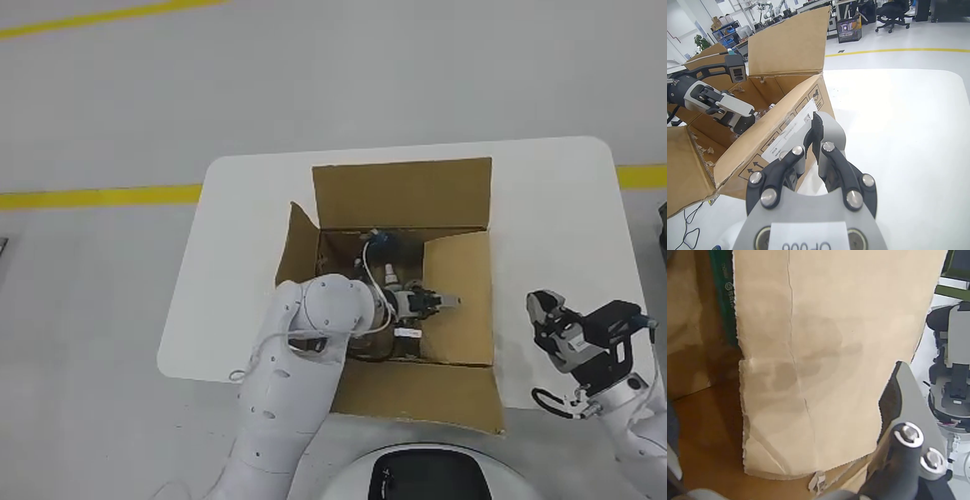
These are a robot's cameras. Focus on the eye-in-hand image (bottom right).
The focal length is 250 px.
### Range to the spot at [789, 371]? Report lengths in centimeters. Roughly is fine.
Close to 14cm.

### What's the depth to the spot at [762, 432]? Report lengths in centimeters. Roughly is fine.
It's about 15cm away.

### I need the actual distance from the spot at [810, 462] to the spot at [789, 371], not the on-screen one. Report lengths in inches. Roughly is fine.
That's roughly 3in.

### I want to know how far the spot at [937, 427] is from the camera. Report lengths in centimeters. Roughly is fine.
The depth is 10cm.

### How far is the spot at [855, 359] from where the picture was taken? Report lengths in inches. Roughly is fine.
Close to 6in.

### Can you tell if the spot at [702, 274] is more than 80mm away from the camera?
Yes

